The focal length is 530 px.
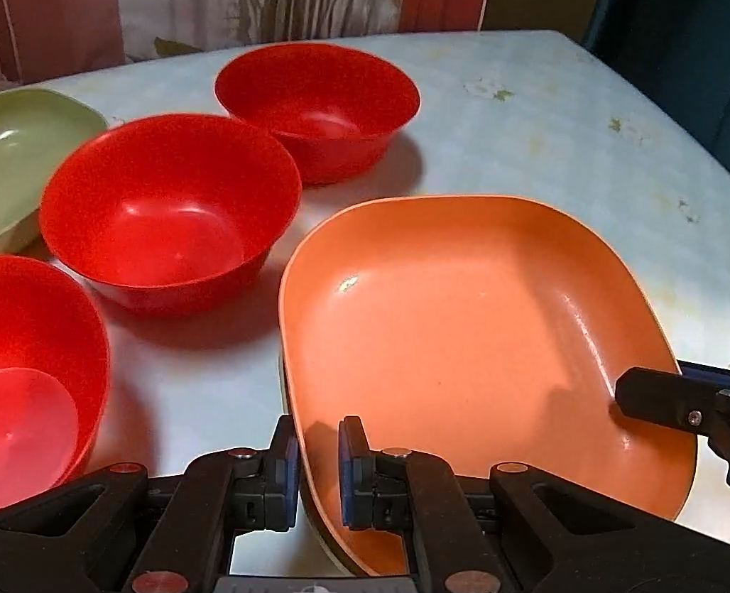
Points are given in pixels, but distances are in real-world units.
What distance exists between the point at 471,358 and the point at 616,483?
0.238ft

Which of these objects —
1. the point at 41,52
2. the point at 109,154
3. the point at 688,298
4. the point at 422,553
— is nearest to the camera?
the point at 422,553

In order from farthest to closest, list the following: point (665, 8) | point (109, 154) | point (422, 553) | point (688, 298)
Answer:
point (665, 8)
point (688, 298)
point (109, 154)
point (422, 553)

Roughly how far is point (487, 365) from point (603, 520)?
0.116 meters

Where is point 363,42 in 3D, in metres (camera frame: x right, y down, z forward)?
(0.003, -0.226, 0.438)

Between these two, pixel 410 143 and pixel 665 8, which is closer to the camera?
pixel 410 143

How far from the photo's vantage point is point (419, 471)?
9.6 centimetres

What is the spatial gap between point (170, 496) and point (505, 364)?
5.50 inches

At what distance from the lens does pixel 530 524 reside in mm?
74

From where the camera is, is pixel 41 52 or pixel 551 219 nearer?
pixel 551 219

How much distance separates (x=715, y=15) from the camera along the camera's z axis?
15.71 inches

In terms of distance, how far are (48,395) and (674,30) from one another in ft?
2.143

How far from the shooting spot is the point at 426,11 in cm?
49.2

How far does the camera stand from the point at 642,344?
7.38 inches

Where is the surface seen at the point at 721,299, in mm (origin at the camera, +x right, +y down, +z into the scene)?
(236, 1, 293)

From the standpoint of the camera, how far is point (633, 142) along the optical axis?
39.5 centimetres

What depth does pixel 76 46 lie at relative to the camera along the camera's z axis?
0.401 m

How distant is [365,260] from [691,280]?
0.232m

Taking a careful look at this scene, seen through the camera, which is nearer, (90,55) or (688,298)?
(688,298)

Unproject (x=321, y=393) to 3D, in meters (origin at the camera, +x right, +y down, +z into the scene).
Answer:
(-0.014, 0.032, 0.173)

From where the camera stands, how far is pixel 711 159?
16.42 inches

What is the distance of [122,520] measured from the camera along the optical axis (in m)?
0.072

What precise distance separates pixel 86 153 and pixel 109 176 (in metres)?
0.016
